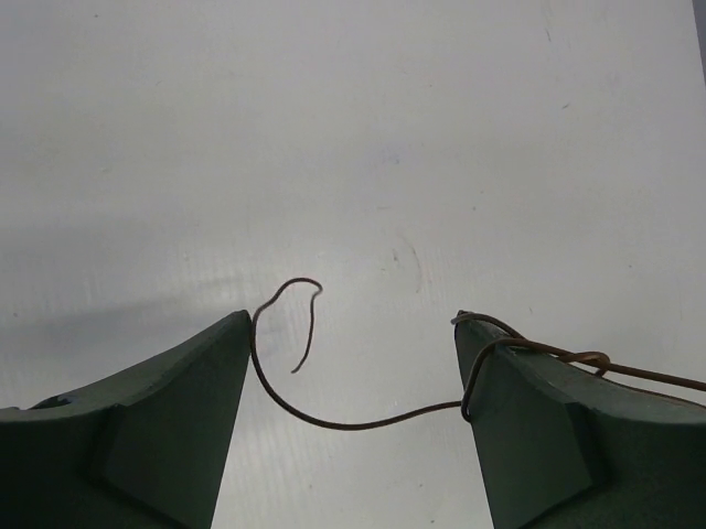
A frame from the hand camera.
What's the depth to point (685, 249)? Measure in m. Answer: 0.433 metres
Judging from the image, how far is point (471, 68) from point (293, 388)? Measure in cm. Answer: 26.0 centimetres
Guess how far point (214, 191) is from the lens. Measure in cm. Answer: 23.8 centimetres
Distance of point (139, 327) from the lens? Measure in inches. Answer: 8.7 inches
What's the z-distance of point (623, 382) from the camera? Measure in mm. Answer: 385 millimetres
